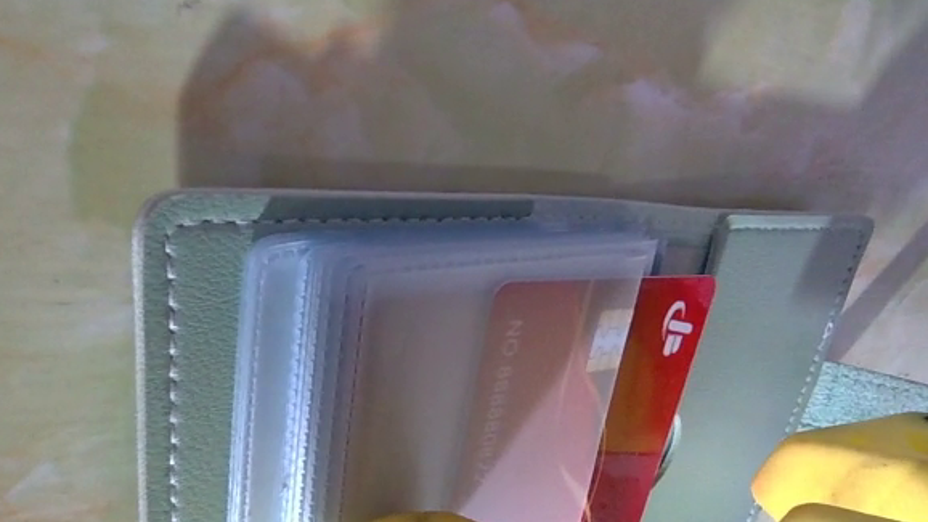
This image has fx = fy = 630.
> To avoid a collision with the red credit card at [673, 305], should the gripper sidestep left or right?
left
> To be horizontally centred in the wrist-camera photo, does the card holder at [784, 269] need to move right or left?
left
